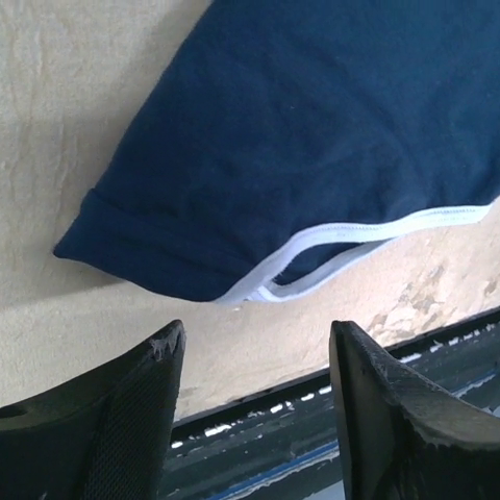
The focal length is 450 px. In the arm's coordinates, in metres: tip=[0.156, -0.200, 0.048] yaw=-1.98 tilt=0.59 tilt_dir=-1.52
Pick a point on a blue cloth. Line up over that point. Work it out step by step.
Blue cloth: pixel (365, 111)
Spot straight below the gripper: (242, 300)
Error right in the picture ≈ 0.061 m
Error up in the picture ≈ 0.055 m
Picture right, in the arm's axes = (cos(yaw), sin(yaw)) = (cos(-1.98), sin(-1.98)) = (-0.398, -0.917)
Picture up, in the arm's axes = (-sin(yaw), cos(yaw)) = (0.917, -0.398)
Move = error right × picture right + error up × picture up = 0.061 × (-0.398, -0.917) + 0.055 × (0.917, -0.398) = (0.026, -0.078) m
Target = tip + move = (0.156, -0.200) + (0.026, -0.078) = (0.182, -0.278) m
Length of the move = √(0.026² + (-0.078)²) = 0.082 m
Lined up before the move (within 0.02 m)? 0.082 ≥ 0.02, so no
